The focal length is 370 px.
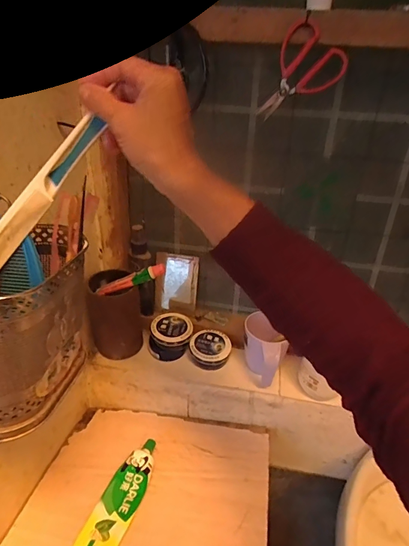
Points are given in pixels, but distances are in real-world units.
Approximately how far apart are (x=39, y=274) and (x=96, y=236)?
311 millimetres

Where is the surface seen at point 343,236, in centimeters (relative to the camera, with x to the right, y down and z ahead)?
(23.3, -6.1, 61.7)

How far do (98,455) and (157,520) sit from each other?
0.494ft

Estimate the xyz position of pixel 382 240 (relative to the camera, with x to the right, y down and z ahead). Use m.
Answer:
(0.290, -0.053, 0.597)

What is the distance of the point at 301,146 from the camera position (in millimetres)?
553

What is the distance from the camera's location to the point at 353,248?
2.034 ft

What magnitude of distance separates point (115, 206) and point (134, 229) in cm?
5.0

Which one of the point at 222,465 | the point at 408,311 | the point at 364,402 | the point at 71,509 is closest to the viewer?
the point at 364,402

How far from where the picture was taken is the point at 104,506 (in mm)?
502

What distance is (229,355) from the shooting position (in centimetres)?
65.3

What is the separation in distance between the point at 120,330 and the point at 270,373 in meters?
0.259

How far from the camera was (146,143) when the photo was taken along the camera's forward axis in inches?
10.73

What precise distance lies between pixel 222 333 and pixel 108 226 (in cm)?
27.5

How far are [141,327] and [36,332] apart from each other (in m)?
0.354

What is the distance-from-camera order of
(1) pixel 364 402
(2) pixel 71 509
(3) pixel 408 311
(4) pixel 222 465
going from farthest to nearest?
(3) pixel 408 311, (4) pixel 222 465, (2) pixel 71 509, (1) pixel 364 402

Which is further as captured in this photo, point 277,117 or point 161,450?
point 161,450

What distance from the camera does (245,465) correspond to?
56.7 cm

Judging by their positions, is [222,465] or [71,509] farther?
[222,465]

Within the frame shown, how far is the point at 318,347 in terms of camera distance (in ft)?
0.964

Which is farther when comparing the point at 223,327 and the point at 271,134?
the point at 223,327

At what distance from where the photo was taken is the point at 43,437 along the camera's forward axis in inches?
21.91

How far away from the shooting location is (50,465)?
0.582 m

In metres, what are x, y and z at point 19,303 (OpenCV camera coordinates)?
(-0.149, 0.024, 0.295)
